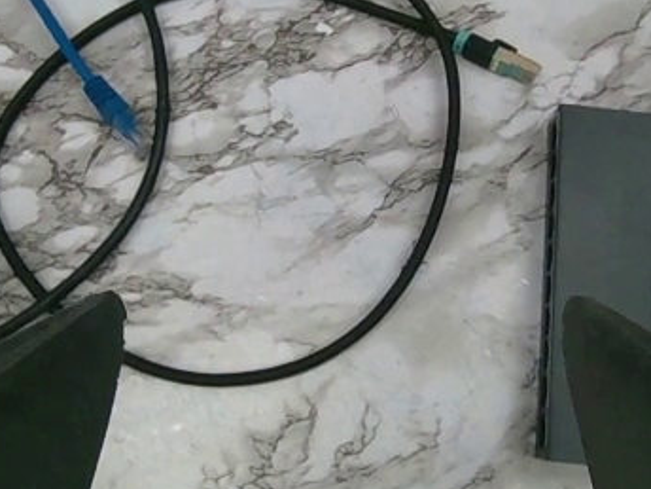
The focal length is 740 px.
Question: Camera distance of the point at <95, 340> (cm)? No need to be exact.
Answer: 14 centimeters

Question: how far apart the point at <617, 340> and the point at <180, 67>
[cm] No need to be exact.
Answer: 30 centimeters

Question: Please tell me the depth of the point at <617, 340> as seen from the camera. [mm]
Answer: 116 millimeters

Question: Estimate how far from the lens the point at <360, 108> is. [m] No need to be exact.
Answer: 0.36 meters

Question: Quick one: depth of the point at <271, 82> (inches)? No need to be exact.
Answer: 14 inches

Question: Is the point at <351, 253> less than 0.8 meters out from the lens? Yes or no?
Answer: yes

